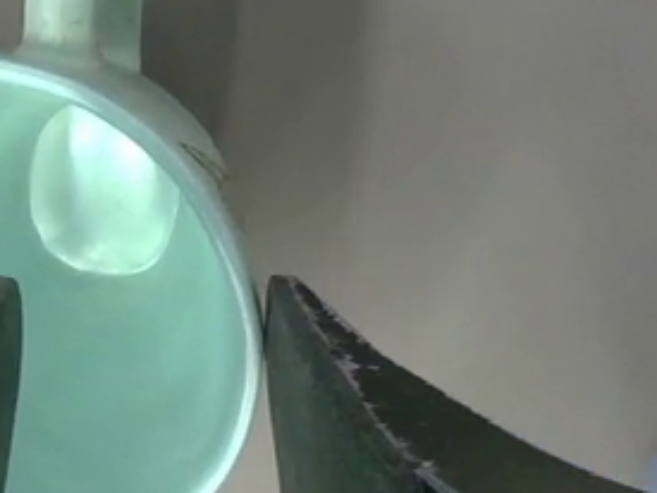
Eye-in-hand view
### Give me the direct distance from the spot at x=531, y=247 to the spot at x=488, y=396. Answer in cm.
3.8 cm

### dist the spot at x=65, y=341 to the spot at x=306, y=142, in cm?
6.4 cm

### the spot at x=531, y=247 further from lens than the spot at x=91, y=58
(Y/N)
Y

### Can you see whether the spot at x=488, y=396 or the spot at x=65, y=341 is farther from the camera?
the spot at x=488, y=396

